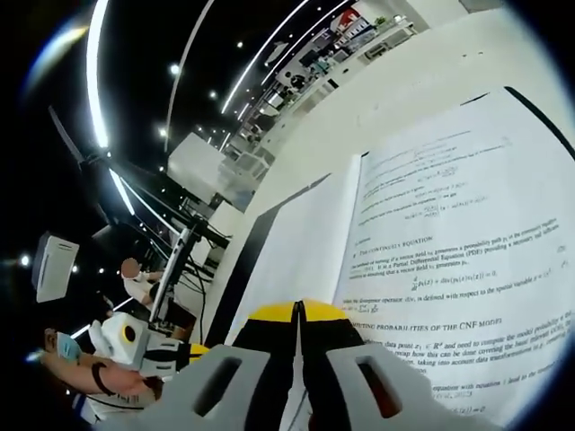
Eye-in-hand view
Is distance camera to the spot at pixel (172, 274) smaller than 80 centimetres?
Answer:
Yes
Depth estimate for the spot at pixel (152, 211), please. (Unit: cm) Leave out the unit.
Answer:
38.1
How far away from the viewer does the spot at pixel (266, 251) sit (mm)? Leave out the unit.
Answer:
279
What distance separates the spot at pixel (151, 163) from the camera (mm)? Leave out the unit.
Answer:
3342
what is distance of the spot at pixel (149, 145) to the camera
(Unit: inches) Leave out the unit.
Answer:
115.1
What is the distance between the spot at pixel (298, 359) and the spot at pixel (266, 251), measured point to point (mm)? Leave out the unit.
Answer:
184
